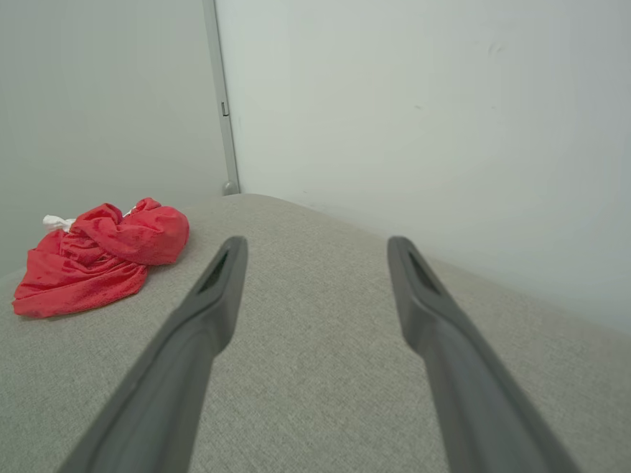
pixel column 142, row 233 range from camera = 16 in
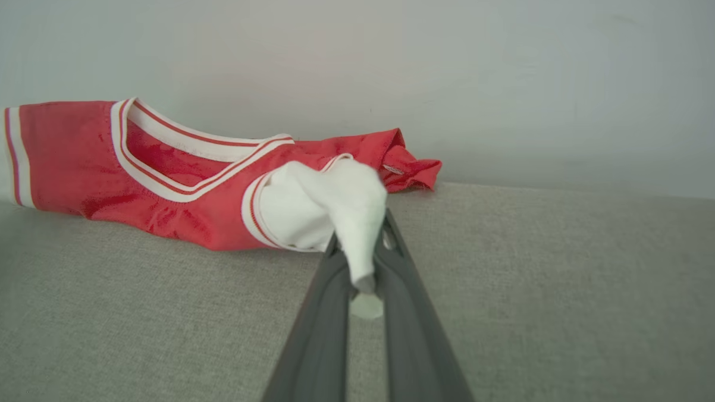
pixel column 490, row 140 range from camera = 14 in
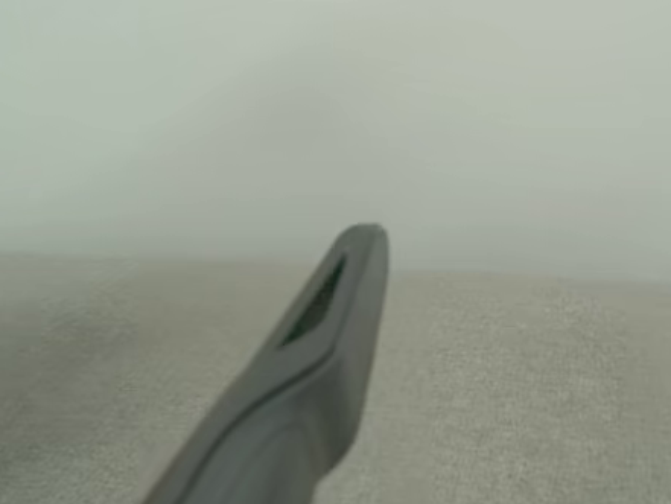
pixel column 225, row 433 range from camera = 3 in
